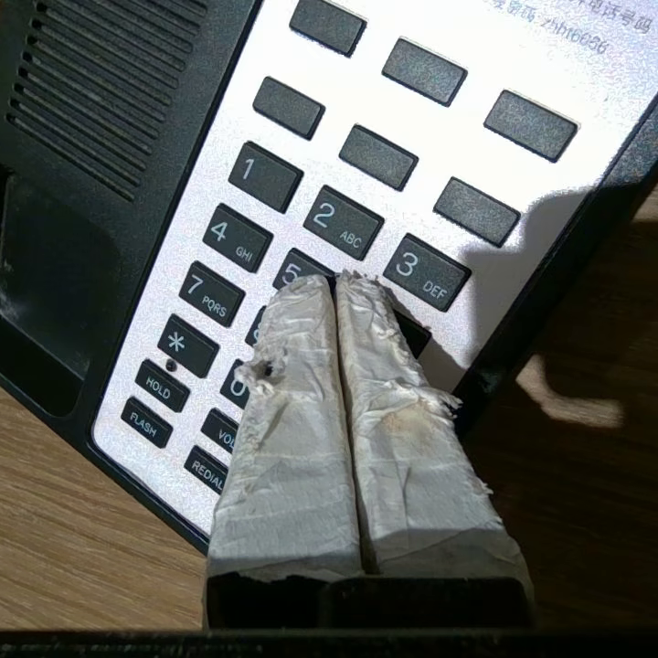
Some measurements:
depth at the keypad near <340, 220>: 4.7 in
